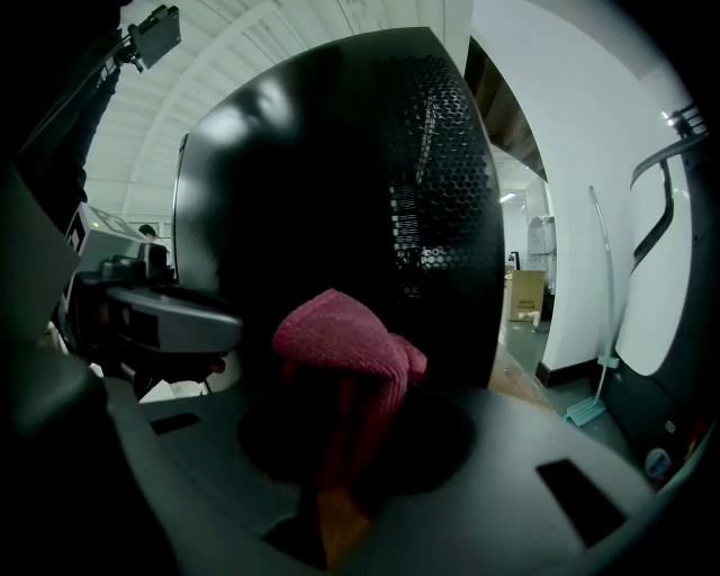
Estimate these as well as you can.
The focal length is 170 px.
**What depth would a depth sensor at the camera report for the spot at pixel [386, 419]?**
7.8 centimetres

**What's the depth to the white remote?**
no white remote visible

